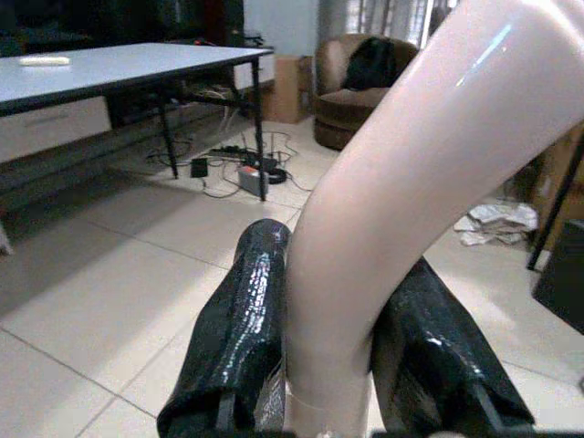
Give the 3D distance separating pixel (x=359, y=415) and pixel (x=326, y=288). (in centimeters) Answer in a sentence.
It's about 5 cm.

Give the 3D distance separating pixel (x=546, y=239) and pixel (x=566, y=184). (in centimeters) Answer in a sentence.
It's about 19 cm.

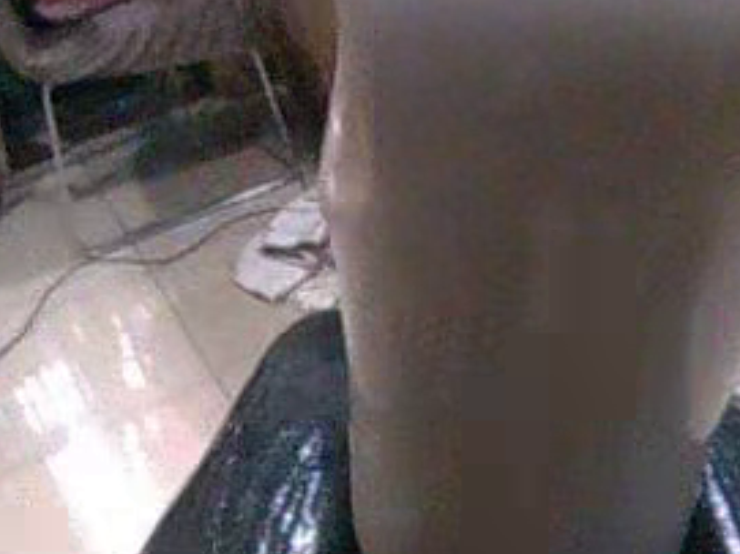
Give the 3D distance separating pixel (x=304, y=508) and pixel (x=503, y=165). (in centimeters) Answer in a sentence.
It's about 2 cm.

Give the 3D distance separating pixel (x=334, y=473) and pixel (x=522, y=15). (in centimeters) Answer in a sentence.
It's about 3 cm.

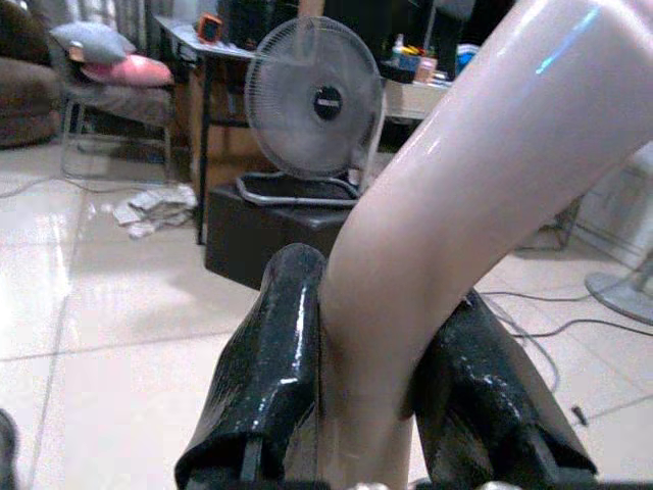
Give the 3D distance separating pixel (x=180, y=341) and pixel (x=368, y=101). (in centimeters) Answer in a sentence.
It's about 82 cm.

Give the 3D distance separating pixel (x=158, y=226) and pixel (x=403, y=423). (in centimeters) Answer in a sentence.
It's about 154 cm.

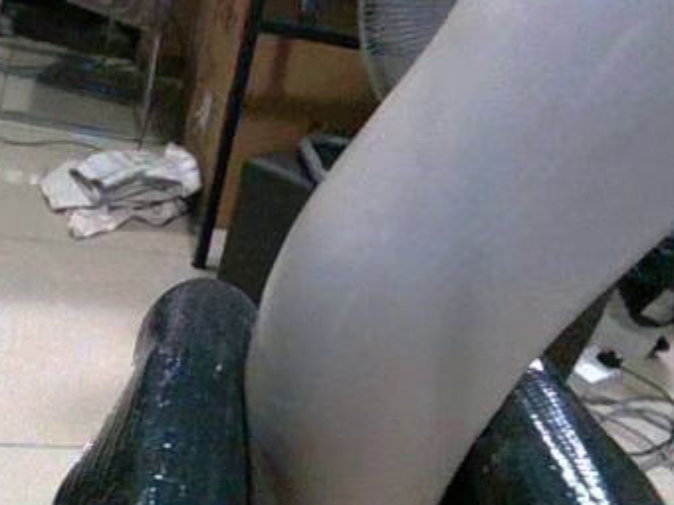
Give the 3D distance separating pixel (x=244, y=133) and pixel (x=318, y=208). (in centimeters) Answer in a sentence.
It's about 139 cm.

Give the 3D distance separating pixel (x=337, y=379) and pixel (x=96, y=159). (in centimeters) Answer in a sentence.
It's about 152 cm.

